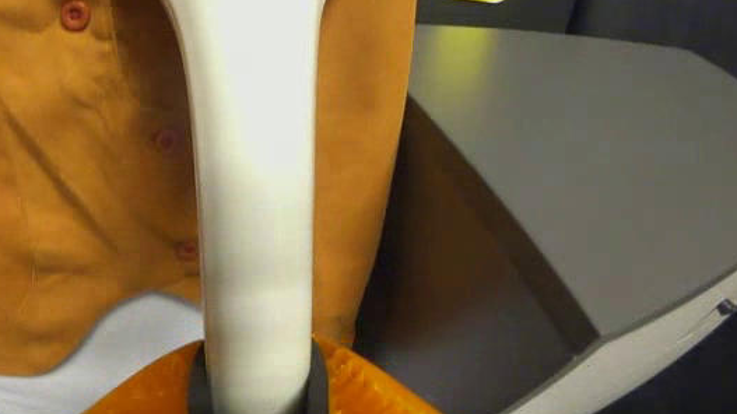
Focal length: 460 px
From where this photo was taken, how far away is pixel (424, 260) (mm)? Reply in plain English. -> Pixel (424, 260) appears at a camera distance of 253 mm.
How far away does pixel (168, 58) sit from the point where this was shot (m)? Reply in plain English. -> From where the picture was taken, pixel (168, 58) is about 0.178 m away.
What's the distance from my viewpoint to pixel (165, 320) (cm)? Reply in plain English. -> Pixel (165, 320) is at a depth of 28.0 cm.
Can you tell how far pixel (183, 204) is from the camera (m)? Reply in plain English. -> The depth of pixel (183, 204) is 0.227 m.
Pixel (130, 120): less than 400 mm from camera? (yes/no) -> Yes.
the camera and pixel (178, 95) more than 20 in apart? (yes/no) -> No.
